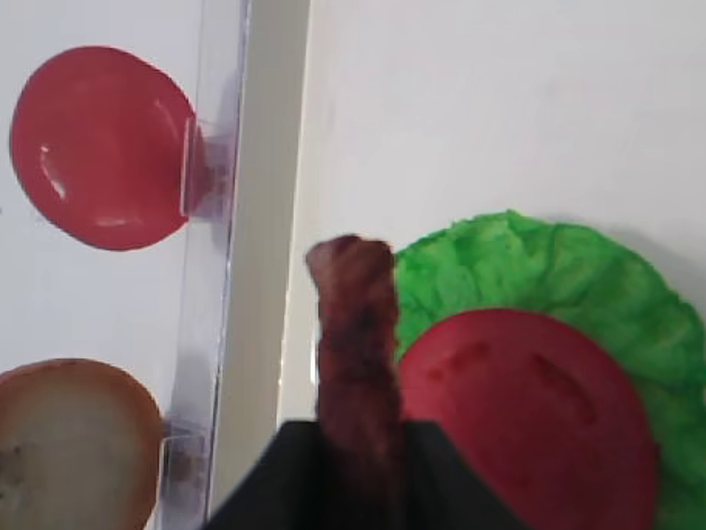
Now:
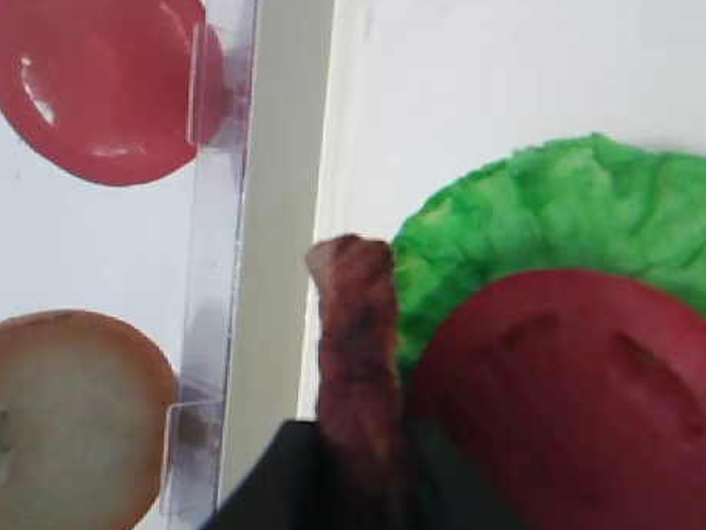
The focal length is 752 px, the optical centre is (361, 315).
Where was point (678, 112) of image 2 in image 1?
[571, 192]
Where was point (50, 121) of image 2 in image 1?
[62, 196]
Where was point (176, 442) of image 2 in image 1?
[167, 473]
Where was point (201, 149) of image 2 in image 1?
[190, 218]
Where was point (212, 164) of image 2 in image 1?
[197, 231]
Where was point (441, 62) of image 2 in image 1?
[391, 151]
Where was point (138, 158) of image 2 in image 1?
[135, 227]
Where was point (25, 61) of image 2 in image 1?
[44, 148]
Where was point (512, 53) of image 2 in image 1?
[447, 146]
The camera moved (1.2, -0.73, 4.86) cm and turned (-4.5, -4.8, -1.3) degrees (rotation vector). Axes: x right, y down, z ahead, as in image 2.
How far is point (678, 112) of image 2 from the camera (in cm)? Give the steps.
Match in image 1: (571, 192)
Lens distortion: small
Without the rotation = (571, 192) rotated by (4.5, 4.8, 1.3) degrees = (648, 132)
Shift in x = 648 - 678 = -30 px
Pixels from centre = 648 - 361 = 287 px
Depth = (focal length * move right - pixels from centre * move ahead) / shift = (752 * 1.2 - 287 * 4.86) / (-30) = (902.4 - 1394.82) / (-30) = -492.42 / (-30) = 16.4 cm
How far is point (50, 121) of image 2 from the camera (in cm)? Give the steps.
Match in image 1: (62, 196)
Lens distortion: small
Without the rotation = (62, 196) rotated by (4.5, 4.8, 1.3) degrees = (132, 133)
Shift in x = 132 - 50 = 82 px
Pixels from centre = 132 - 361 = -229 px
Depth = (focal length * move right - pixels from centre * move ahead) / shift = (752 * 1.2 - (-229) * 4.86) / 82 = (902.4 - (-1112.94)) / 82 = 2015.34 / 82 = 24.6 cm
